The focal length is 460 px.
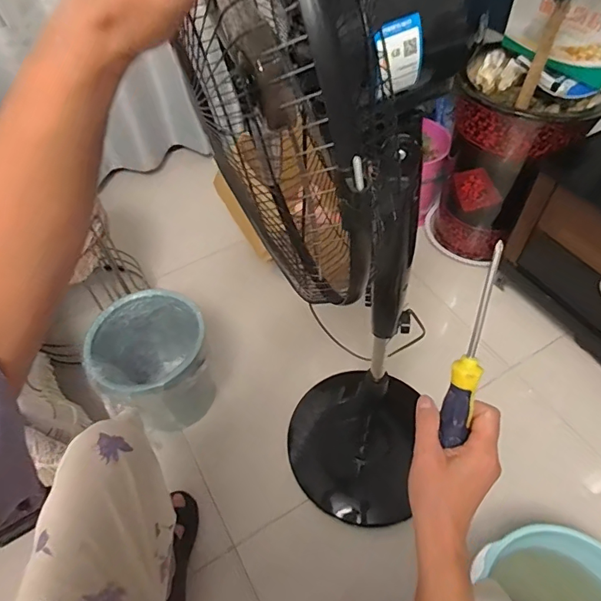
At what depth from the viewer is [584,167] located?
1211 mm

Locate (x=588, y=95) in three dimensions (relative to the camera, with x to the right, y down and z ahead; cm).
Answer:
(60.5, -43.0, 96.8)

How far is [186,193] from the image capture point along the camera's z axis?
1.605 m

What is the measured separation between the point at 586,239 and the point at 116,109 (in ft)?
4.190

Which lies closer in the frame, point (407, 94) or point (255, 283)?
point (407, 94)

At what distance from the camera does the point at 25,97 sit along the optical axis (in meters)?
0.239

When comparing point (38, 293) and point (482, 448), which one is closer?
point (38, 293)

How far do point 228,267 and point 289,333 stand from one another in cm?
26.9

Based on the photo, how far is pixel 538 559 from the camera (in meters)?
0.848

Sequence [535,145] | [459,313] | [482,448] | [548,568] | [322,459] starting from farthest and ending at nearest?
[459,313], [322,459], [535,145], [548,568], [482,448]

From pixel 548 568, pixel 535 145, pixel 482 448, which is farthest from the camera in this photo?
pixel 535 145

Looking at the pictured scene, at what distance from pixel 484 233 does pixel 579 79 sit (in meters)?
0.400

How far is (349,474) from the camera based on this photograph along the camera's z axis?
3.585ft

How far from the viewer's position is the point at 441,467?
383 millimetres

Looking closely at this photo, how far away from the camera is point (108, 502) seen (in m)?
0.514

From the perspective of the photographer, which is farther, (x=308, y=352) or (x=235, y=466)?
(x=308, y=352)

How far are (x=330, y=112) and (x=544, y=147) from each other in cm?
76.8

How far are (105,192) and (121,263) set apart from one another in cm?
45.4

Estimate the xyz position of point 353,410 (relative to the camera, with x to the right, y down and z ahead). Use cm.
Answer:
(12.4, 25.9, 107.5)

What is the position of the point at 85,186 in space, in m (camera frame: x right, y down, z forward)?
(-0.130, -0.069, 0.274)

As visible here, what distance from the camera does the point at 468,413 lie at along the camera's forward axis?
39.3 centimetres

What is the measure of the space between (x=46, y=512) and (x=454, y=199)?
1111mm

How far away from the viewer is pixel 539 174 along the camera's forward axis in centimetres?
99.4
